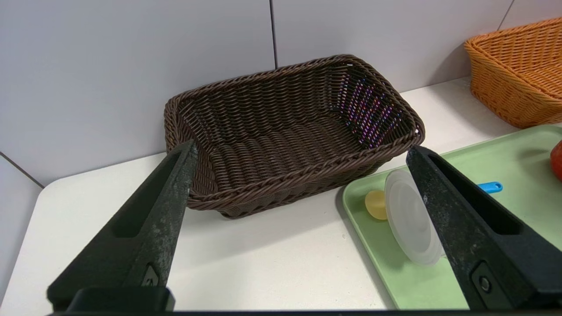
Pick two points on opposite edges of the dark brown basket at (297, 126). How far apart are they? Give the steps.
Real size ≈ 18.9 cm
Opposite edges: (275, 69), (311, 195)
Apparent size = sqrt((311 - 275)^2 + (195 - 69)^2) = 131 px
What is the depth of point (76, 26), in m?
0.312
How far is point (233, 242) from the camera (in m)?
0.361
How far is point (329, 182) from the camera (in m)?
0.369
